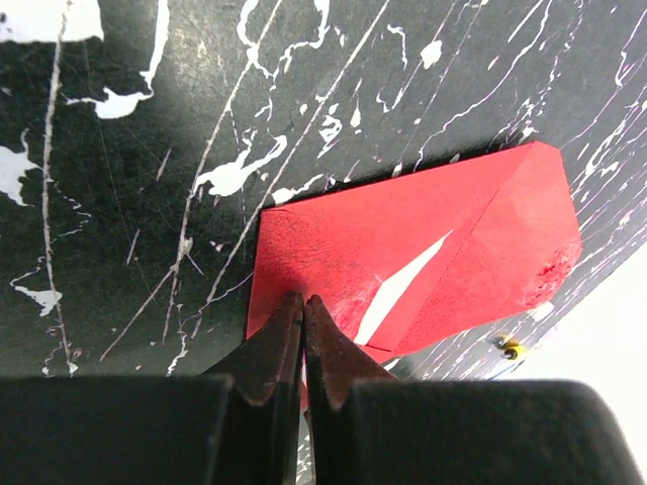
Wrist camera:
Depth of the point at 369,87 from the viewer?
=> Somewhere near 10.0cm.
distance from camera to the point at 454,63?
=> 11.1cm.
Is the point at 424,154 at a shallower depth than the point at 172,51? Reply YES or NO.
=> NO
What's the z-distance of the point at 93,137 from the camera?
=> Roughly 7.2cm.
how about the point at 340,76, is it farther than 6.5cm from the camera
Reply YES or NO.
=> YES
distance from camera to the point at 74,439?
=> I'd say 3.0cm.
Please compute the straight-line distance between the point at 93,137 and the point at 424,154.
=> Roughly 9.3cm.
